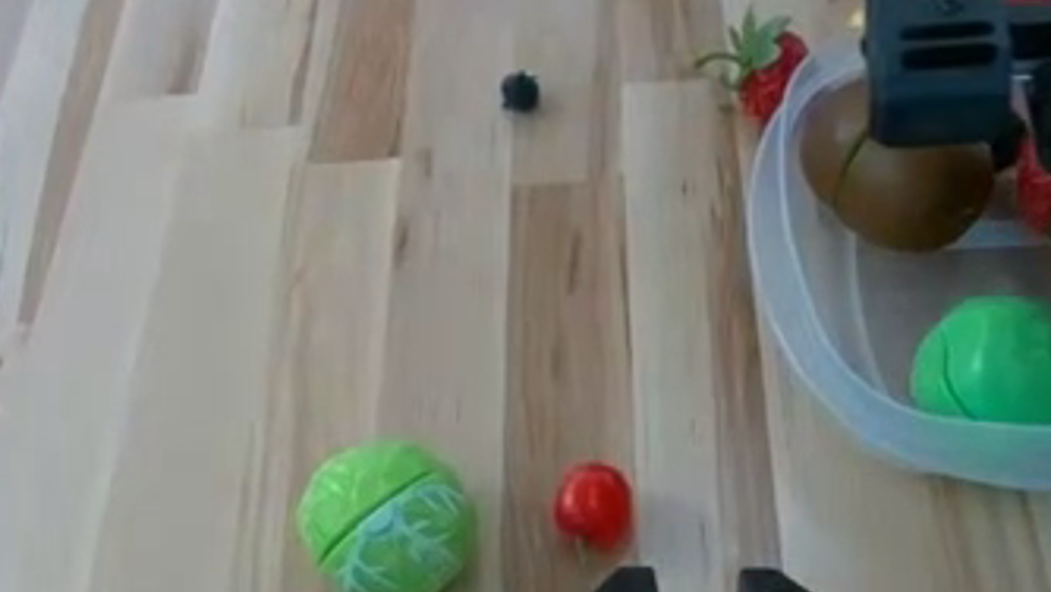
Give your best guess for how wide the red berry is. 1.0 inches
Guess how far the green cabbage is from the lens. 11.5 inches
Estimate how far the brown kiwi near column 898, row 184 lies from the red berry near column 590, row 508 in the physical scene. 5.4 inches
Depth to the red berry, please. 12.2 inches
What is the distance between the camera and the small dark ball? 15.6 inches
camera to the brown kiwi distance pls 12.4 inches
